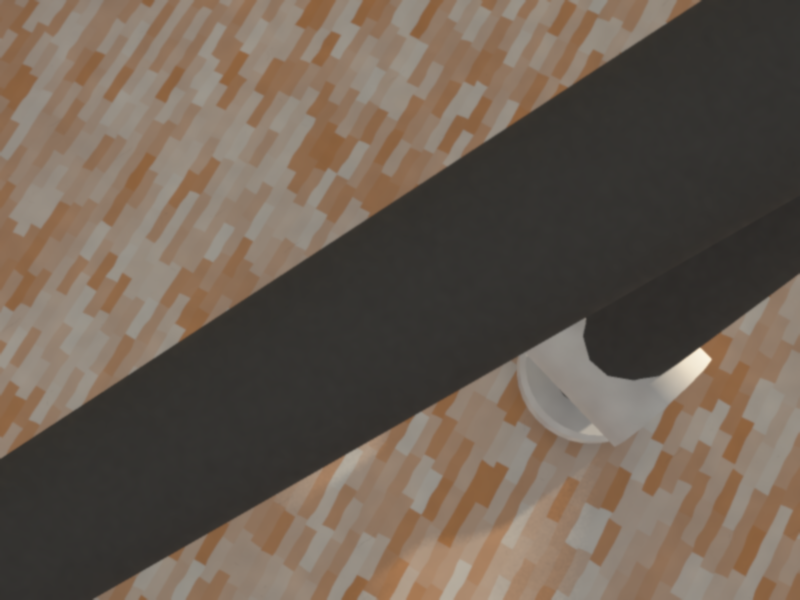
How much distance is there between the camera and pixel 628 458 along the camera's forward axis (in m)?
0.611

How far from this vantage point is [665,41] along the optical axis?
0.745 ft

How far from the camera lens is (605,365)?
48.7 cm

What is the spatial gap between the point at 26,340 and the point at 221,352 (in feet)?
1.522

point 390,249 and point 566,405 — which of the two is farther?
point 566,405

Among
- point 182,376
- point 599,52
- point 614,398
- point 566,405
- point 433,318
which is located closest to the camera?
point 433,318

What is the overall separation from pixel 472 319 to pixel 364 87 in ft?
1.587

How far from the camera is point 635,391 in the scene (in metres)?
0.487

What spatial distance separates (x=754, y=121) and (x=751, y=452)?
45.0cm

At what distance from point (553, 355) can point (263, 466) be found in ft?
0.921

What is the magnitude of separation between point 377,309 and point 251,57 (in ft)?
1.680

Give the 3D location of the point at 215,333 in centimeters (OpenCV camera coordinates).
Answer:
(-5.7, 1.0, 26.6)

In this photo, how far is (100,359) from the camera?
65.3 centimetres

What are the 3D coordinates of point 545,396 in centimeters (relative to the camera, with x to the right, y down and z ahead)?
(10.0, 6.7, 59.0)

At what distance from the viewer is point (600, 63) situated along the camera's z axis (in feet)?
2.218

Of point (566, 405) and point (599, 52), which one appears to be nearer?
point (566, 405)

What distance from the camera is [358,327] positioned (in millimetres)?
243

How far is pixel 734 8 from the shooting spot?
0.719 feet

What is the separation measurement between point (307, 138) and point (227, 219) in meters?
0.090

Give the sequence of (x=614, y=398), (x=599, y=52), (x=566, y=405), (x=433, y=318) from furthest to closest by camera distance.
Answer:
(x=599, y=52) → (x=566, y=405) → (x=614, y=398) → (x=433, y=318)

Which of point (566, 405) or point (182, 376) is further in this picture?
point (566, 405)

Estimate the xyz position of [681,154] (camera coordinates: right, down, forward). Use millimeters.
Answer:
(72, -37, 218)

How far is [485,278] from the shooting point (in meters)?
0.233
